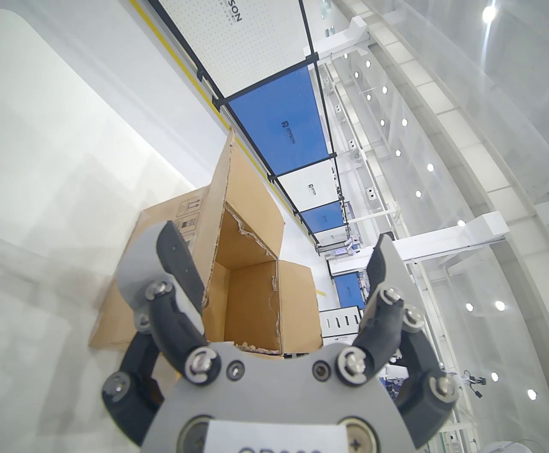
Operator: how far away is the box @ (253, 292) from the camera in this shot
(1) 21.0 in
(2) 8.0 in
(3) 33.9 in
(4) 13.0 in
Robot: 1
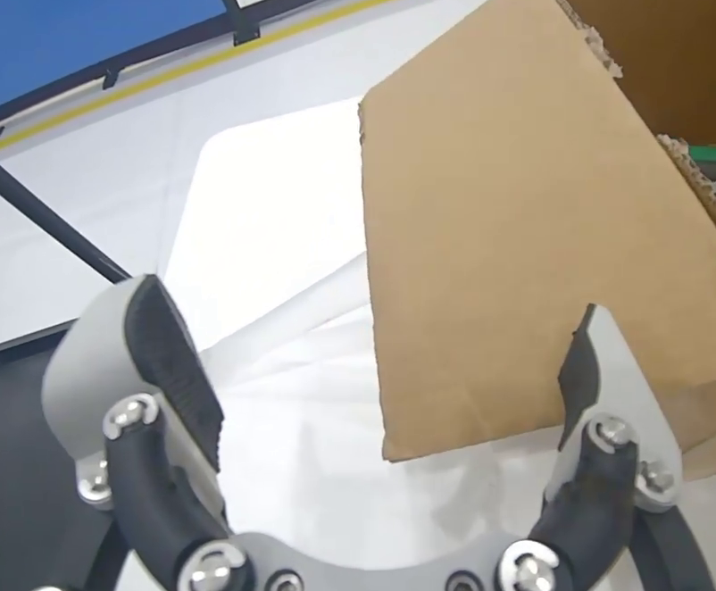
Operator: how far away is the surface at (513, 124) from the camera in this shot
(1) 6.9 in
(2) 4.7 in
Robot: 1
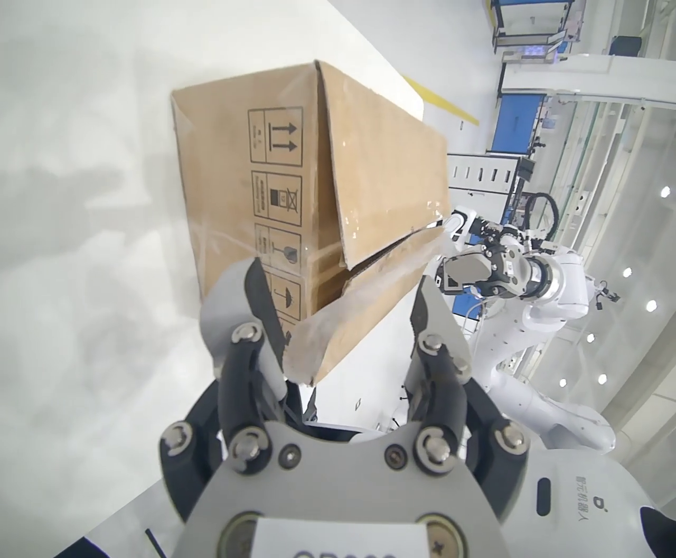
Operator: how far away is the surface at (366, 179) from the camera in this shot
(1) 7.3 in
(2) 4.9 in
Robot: 1
